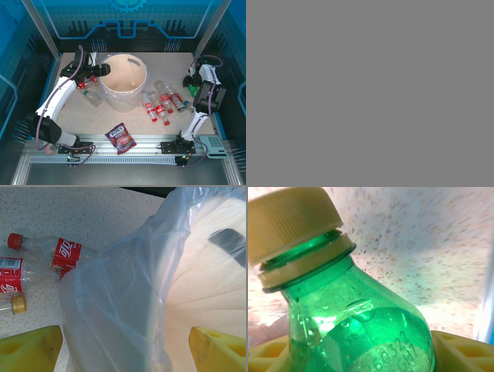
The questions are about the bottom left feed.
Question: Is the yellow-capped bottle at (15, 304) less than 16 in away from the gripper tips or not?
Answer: Yes.

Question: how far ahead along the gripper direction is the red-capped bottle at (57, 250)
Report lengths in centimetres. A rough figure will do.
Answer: Only counting the approach direction, the red-capped bottle at (57, 250) is forward of the fingertip plane by 21 cm.

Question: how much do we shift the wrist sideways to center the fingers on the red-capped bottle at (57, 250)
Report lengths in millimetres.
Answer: To be in line with the red-capped bottle at (57, 250), the fingertips should slide 130 mm to the left.

